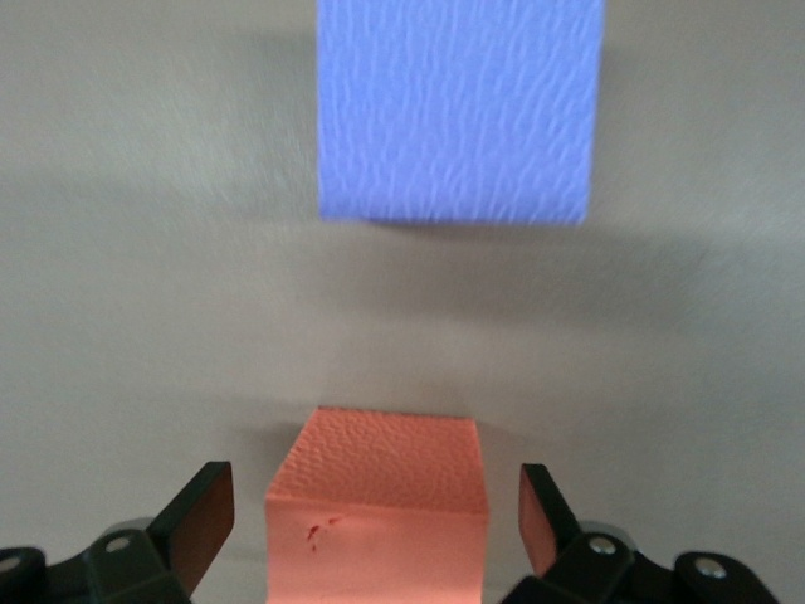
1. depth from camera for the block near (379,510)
11.9 centimetres.
